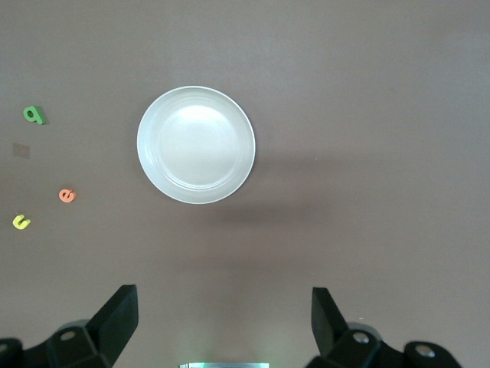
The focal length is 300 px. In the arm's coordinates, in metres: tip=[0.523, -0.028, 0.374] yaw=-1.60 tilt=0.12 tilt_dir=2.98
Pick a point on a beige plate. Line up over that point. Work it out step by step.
Beige plate: at (196, 145)
Where the gripper would land: (241, 171)
Error right in the picture ~ -0.077 m
Error up in the picture ~ 0.045 m
Picture right, in the arm's axes = (cos(yaw), sin(yaw)) = (cos(-1.60), sin(-1.60)) = (-0.029, -1.000)
Picture up, in the arm's axes = (-sin(yaw), cos(yaw)) = (1.000, -0.029)
Move = error right * picture right + error up * picture up = -0.077 * (-0.029, -1.000) + 0.045 * (1.000, -0.029) = (0.047, 0.076) m
Goal = tip + move = (0.523, -0.028) + (0.047, 0.076) = (0.570, 0.048) m
Length of the move = sqrt(0.047**2 + 0.076**2) = 0.089 m
Lined up before the move (within 0.02 m)? 0.089 >= 0.02, so no
